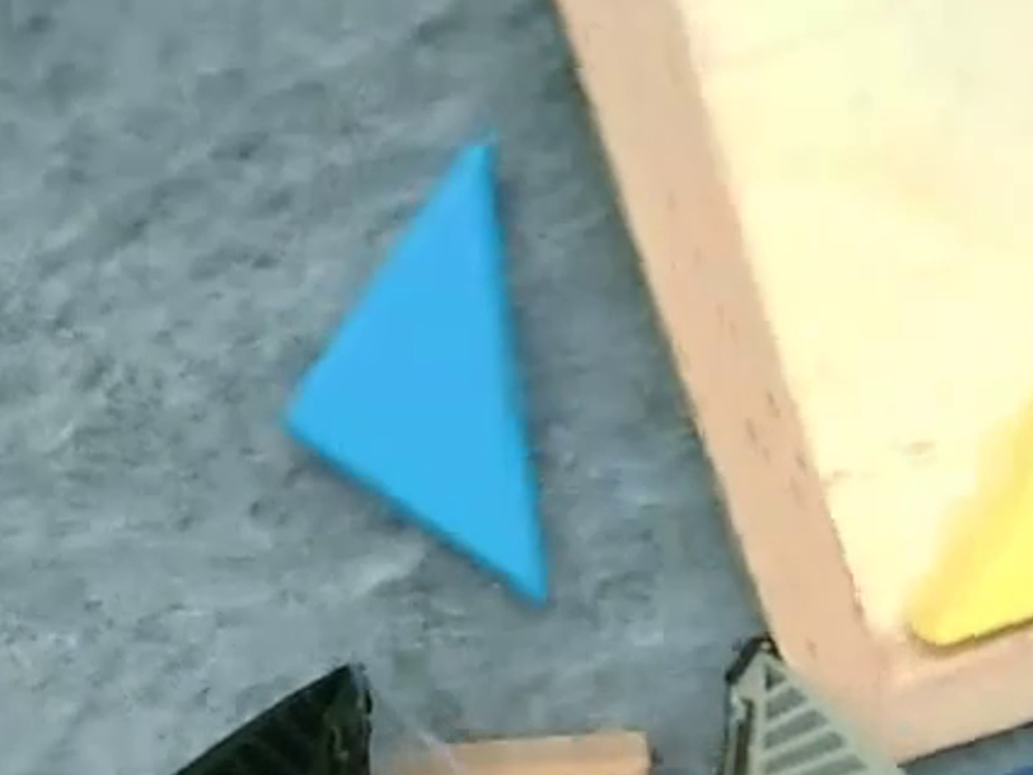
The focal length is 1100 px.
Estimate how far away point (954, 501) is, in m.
0.115
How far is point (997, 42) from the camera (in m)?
0.103
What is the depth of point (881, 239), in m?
0.108
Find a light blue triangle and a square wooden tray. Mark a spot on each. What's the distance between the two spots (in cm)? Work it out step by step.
Light blue triangle: pixel (411, 402), depth ≈ 11.1 cm
Square wooden tray: pixel (924, 698), depth ≈ 11.8 cm
Offset in the image plane ≈ 6.3 cm
Depth offset = 11.8 - 11.1 = 0.7 cm
Straight-line distance = √(offset in the image plane² + depth offset²) = √(6.3² + 0.7²) = 6.3 cm
